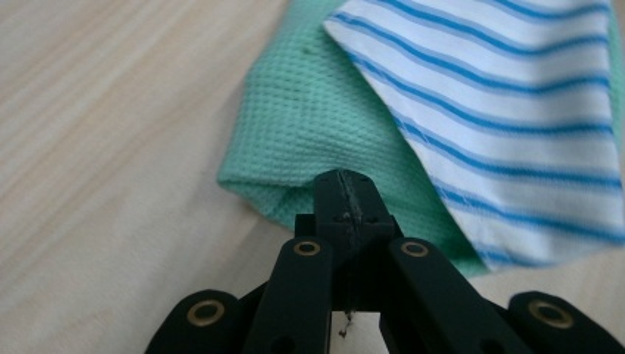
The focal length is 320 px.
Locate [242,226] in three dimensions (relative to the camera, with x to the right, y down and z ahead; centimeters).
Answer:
(-2.4, 1.7, 11.1)

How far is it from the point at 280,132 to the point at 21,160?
0.313 ft

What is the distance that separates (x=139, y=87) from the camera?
4.81 inches

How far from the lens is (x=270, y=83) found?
9.9cm

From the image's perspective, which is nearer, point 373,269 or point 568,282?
point 373,269

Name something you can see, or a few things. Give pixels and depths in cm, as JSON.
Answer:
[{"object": "green cloth", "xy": [310, 117], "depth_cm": 9.7}]

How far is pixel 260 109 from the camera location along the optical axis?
0.095 metres

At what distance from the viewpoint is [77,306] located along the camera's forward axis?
0.329 feet

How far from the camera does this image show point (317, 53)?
3.92 inches

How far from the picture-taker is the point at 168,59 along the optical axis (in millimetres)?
126

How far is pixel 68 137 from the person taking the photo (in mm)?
115

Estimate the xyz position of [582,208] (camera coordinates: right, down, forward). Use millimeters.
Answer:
(98, 11, 115)

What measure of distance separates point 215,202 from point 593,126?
5.59 inches

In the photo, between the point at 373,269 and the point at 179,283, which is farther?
the point at 179,283

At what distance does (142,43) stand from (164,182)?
0.195 ft

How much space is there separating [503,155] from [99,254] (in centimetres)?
14.9

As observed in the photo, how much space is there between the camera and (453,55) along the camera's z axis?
5.13 inches
